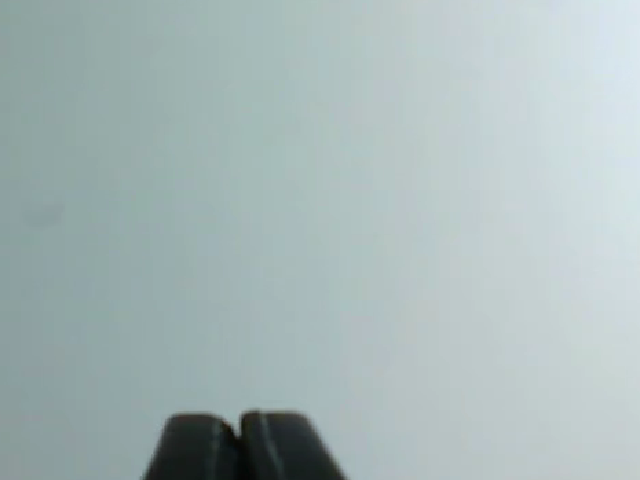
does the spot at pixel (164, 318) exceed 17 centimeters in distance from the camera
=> yes
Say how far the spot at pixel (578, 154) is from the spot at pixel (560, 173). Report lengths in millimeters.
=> 9
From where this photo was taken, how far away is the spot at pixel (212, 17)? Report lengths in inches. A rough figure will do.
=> 16
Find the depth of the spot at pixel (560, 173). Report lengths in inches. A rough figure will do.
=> 17
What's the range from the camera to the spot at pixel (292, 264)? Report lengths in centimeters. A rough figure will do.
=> 40
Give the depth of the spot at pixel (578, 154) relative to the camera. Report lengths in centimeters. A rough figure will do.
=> 43
